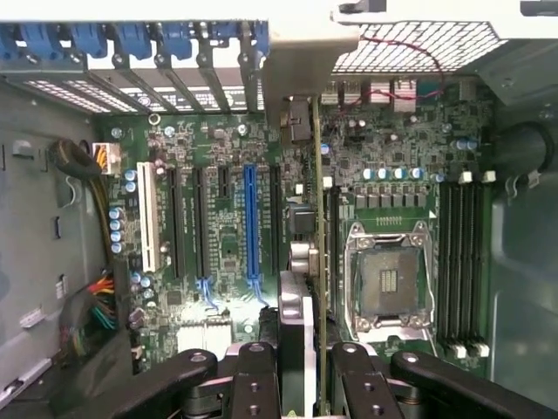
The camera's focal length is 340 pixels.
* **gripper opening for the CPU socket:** 74 mm
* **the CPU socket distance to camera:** 294 mm
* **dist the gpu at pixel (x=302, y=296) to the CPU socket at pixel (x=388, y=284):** 194 mm
